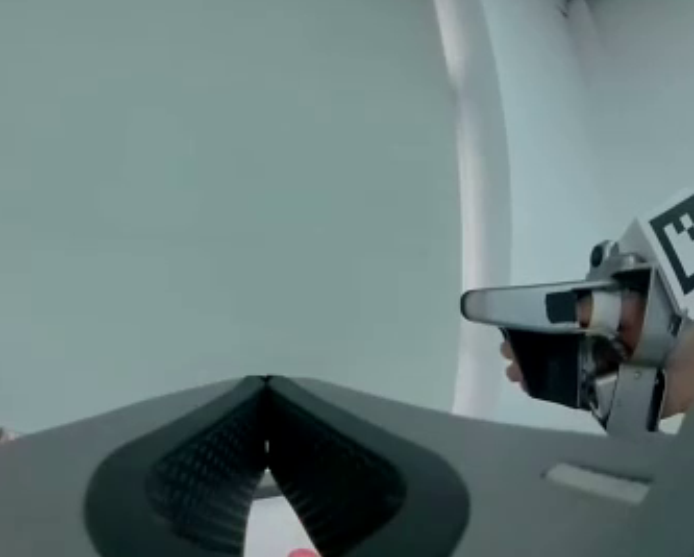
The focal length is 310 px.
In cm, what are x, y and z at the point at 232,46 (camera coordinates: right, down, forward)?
(-28.3, -62.3, 66.2)

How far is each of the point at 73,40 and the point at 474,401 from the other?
63.18 inches

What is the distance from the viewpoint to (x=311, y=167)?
0.807m

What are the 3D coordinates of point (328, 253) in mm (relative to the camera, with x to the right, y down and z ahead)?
(-49, -67, 852)

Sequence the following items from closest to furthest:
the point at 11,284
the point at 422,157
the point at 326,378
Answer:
the point at 11,284
the point at 326,378
the point at 422,157

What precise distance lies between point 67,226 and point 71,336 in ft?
0.879

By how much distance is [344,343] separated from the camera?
0.899m

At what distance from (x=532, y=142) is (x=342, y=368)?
955mm

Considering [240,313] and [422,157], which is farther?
[422,157]

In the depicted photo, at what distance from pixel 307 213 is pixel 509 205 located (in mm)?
624

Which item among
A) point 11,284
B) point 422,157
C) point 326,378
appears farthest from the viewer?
point 422,157

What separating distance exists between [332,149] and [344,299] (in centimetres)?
42.0

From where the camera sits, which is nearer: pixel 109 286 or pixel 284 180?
pixel 109 286

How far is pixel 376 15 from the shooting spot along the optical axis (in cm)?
88.0

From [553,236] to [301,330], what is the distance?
2.934ft

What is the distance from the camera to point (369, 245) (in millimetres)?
912

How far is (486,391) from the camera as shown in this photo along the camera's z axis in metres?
1.032

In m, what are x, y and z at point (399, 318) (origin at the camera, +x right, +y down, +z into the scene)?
(0.156, 0.119, 0.974)

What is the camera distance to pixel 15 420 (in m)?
0.503

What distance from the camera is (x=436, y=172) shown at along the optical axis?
1.021 metres

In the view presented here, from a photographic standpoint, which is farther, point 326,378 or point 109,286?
point 326,378

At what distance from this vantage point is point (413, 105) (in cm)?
96.9

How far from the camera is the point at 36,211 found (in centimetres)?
48.5
